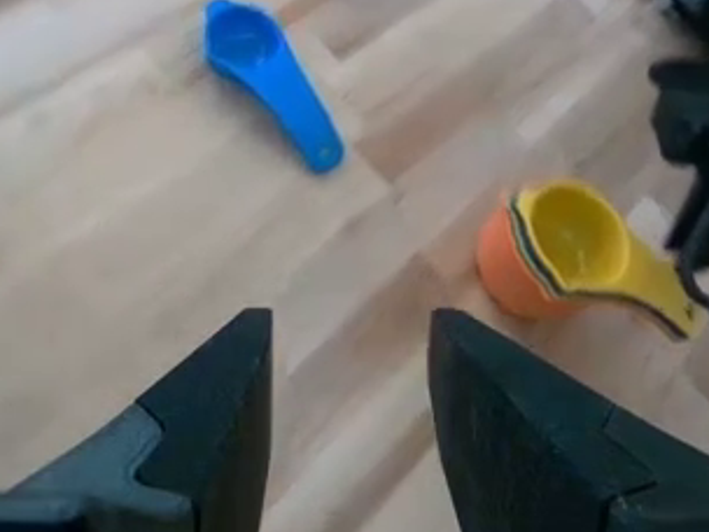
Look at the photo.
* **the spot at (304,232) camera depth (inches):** 19
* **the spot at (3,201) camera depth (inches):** 16
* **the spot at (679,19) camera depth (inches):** 28
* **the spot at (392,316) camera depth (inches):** 19
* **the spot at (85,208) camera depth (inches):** 17
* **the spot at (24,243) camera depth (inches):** 16
